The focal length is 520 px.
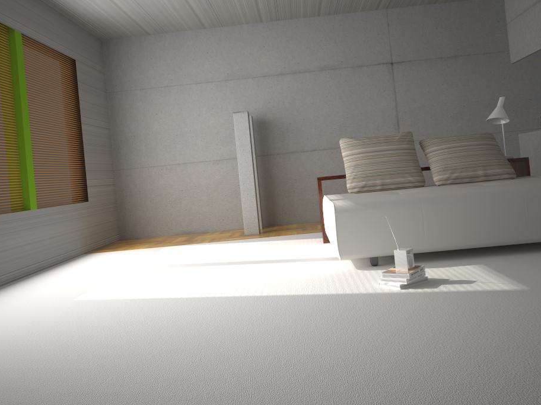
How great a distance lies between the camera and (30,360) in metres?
2.66

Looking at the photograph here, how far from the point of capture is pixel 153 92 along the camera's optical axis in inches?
318

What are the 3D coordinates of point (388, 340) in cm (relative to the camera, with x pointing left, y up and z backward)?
(-54, -62, -242)

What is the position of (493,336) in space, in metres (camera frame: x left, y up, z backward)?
(-0.98, -0.59, -2.33)

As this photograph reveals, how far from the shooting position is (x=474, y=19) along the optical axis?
7750 mm

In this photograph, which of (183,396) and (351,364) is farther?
(351,364)

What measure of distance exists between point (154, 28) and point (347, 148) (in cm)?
394

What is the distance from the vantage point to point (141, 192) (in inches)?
322

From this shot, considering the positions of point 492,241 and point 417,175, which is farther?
point 417,175

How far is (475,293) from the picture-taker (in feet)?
10.0

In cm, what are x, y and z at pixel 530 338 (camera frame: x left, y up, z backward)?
(-110, -58, -226)

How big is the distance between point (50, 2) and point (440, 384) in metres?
6.26

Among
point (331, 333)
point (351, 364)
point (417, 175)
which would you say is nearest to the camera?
point (351, 364)

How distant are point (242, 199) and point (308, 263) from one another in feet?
8.91

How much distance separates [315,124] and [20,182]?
4223mm

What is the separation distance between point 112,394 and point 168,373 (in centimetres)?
25

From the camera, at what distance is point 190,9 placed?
7008 millimetres

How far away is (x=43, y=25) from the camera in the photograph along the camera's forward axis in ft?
20.2

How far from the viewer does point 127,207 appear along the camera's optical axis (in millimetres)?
8211

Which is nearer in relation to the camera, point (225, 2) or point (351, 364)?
point (351, 364)

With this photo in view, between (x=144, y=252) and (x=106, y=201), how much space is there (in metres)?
1.74

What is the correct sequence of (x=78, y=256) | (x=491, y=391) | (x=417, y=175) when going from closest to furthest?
1. (x=491, y=391)
2. (x=417, y=175)
3. (x=78, y=256)

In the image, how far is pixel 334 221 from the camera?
13.3ft
